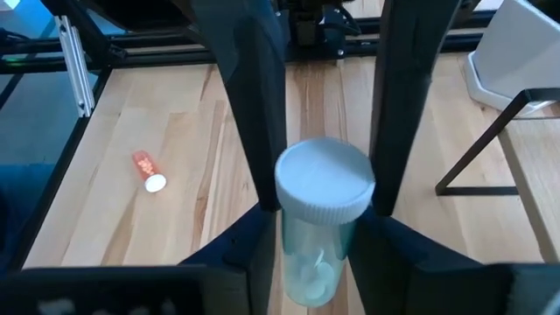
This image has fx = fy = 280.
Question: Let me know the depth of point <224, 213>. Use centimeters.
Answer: 36.2

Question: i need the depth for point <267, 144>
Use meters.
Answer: 0.083

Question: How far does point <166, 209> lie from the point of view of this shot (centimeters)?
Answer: 37.2

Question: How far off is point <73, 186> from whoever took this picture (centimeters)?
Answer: 40.2

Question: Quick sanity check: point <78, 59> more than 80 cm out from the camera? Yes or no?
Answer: No.

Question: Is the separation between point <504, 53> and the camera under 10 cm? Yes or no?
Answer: No.

